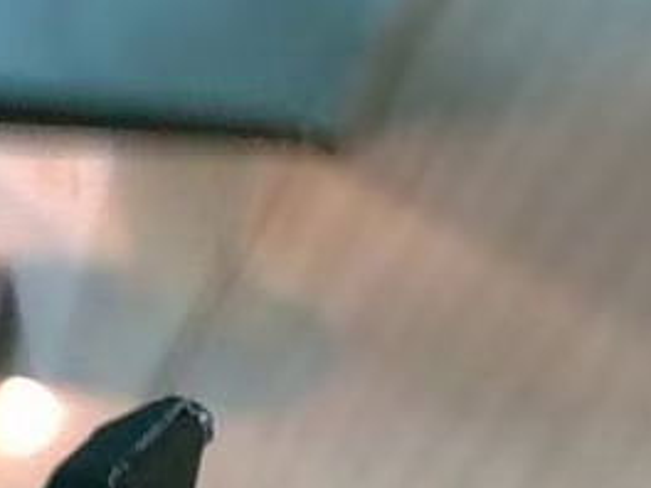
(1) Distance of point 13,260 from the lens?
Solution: 35.2 inches
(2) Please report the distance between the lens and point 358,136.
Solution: 28.8 inches
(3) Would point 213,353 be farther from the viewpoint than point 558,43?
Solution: yes
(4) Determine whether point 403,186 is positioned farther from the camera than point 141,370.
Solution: no
